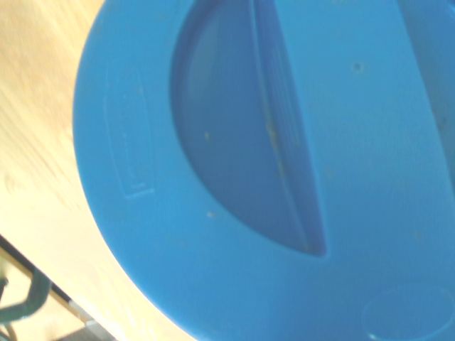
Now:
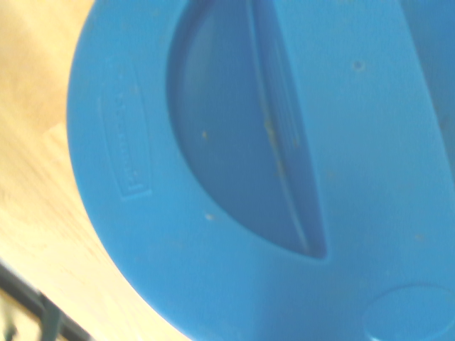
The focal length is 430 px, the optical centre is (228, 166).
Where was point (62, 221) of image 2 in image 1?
[68, 211]
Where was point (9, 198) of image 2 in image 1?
[18, 185]
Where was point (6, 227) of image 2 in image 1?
[12, 210]
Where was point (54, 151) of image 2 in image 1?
[69, 150]
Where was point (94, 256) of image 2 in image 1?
[95, 244]
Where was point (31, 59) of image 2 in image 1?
[57, 61]
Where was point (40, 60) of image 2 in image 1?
[67, 64]
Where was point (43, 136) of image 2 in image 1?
[60, 134]
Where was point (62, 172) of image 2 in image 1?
[74, 170]
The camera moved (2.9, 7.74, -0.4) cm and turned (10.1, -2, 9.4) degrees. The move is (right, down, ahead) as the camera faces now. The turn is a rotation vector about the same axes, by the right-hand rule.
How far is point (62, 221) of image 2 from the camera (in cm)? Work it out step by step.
In image 1: (68, 211)
Lens distortion: small
Without the rotation = (68, 211) rotated by (-10.1, 2, -9.4) degrees = (95, 314)
Parallax in y = 314 − 221 = 93 px
Pixels from centre = 314 − 166 = 148 px
Depth = (focal length × move down − pixels from centre × move ahead) / parallax = (430 × 7.74 − 148 × (-0.4)) / 93 = (3328.2 − (-59.2)) / 93 = 3387.4 / 93 = 36.4 cm
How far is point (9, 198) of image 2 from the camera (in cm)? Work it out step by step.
In image 1: (18, 185)
Lens distortion: small
Without the rotation = (18, 185) rotated by (-10.1, 2, -9.4) degrees = (42, 295)
Parallax in y = 295 − 198 = 97 px
Pixels from centre = 295 − 166 = 129 px
Depth = (focal length × move down − pixels from centre × move ahead) / parallax = (430 × 7.74 − 129 × (-0.4)) / 97 = (3328.2 − (-51.6)) / 97 = 3379.8 / 97 = 34.8 cm
